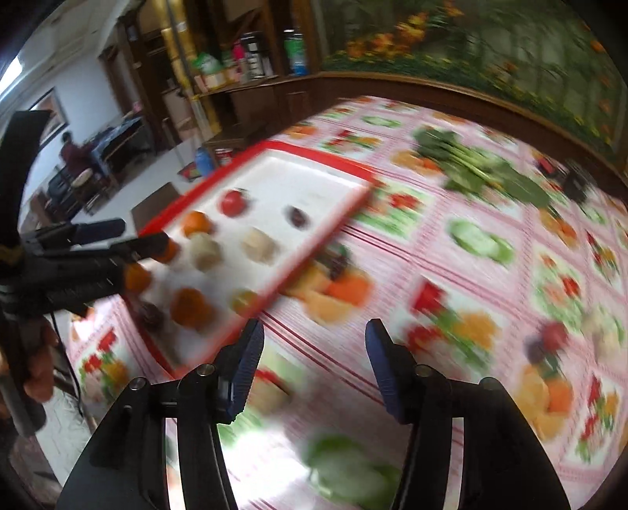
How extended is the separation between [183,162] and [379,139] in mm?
2635

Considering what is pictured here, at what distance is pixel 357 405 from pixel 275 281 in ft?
0.371

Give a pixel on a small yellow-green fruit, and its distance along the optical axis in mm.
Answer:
(243, 300), 190 mm

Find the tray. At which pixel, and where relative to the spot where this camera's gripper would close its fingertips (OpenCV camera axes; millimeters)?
[306, 153], offset (-8, -188, 186)

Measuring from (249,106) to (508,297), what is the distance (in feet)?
5.401

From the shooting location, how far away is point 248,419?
0.484 feet

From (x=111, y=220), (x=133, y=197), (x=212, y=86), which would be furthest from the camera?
(x=133, y=197)

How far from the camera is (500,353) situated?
0.142 m

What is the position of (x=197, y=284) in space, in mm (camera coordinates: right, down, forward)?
(-118, 23, 228)

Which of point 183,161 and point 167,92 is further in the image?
point 167,92

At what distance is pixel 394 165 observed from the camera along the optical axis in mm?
315

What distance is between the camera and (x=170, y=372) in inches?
6.07

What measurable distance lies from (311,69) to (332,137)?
1.088 metres

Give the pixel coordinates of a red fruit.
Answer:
(554,337)

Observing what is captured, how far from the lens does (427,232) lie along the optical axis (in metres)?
0.230

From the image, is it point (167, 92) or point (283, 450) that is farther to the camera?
point (167, 92)

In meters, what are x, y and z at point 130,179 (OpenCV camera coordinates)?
(-2.495, -1.122, 2.478)

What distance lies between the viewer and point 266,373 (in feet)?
0.558

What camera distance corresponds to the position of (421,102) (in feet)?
2.913

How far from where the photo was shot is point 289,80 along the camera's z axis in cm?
108.8
